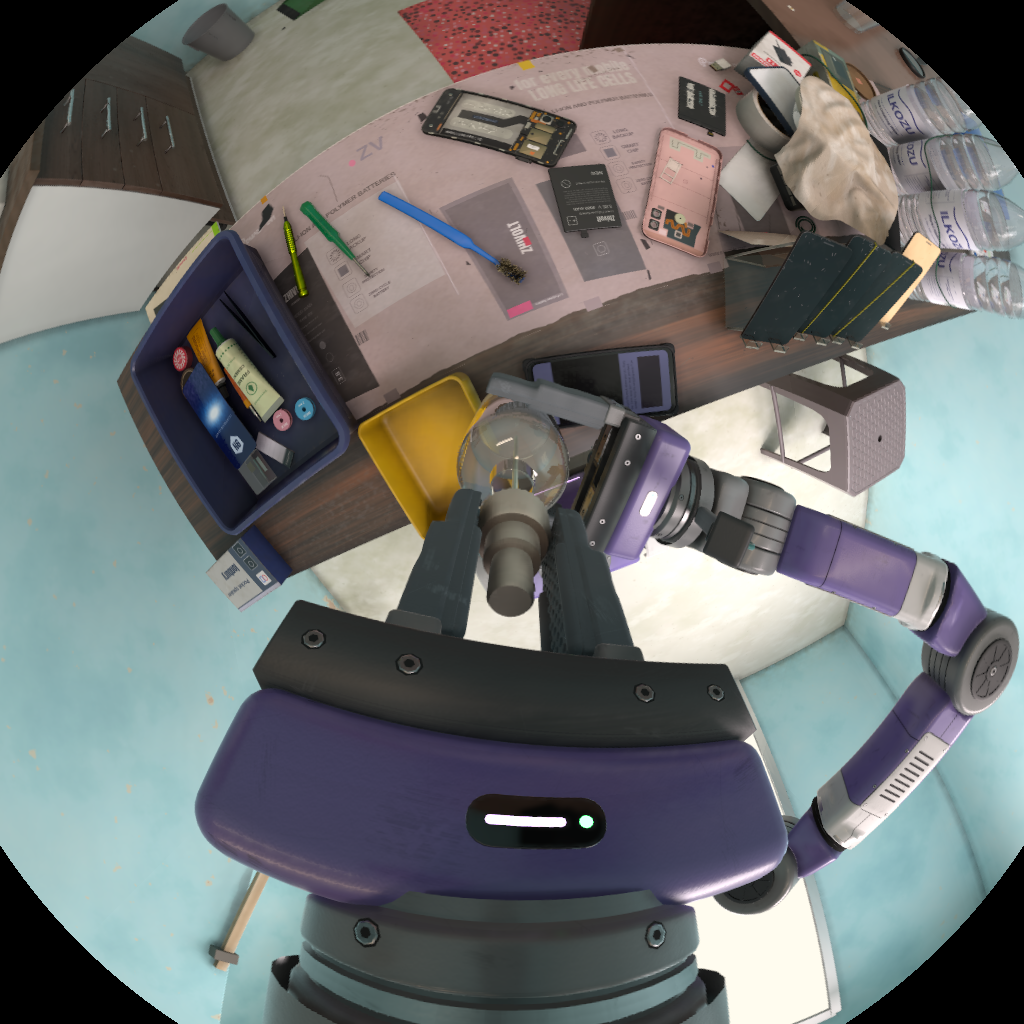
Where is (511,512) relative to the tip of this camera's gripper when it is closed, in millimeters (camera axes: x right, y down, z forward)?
(-1, -7, -17)

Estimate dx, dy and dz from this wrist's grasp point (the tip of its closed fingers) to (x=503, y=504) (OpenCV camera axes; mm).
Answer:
(-4, -10, -14)

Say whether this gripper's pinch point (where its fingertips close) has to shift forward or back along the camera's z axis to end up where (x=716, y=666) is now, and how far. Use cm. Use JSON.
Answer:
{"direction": "back", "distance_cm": 8.4}

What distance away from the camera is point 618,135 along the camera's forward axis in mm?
234

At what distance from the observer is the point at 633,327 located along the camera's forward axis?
1.127 feet

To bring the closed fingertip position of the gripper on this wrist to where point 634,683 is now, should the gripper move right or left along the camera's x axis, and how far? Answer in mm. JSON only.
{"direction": "right", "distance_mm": 23}

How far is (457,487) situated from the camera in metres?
0.432

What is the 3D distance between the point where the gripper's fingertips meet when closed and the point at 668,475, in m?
0.124

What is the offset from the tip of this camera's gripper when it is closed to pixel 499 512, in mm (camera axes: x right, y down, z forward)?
(-5, -7, -17)

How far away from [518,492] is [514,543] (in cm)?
2.9

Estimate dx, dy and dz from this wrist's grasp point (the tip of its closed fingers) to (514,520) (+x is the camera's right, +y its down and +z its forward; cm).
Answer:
(0.1, -0.4, -1.6)

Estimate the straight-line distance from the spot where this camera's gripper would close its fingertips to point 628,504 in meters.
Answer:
0.110

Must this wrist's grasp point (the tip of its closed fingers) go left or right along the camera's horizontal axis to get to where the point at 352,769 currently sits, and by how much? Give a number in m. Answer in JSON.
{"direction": "left", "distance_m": 0.022}

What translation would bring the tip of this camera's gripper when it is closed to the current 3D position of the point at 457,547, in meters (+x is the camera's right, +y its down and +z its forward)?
(-0.016, 0.004, -0.046)

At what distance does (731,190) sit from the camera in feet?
0.820

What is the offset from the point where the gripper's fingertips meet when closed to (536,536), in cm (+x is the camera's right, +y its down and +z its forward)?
(0.9, 0.2, -1.6)

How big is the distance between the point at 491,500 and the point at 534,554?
3.2 cm

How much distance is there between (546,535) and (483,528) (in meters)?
0.024

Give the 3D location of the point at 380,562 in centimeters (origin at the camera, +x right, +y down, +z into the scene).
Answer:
(-53.7, 20.6, 142.9)

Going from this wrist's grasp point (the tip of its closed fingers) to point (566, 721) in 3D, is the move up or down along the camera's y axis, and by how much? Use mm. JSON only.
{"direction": "down", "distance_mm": 27}
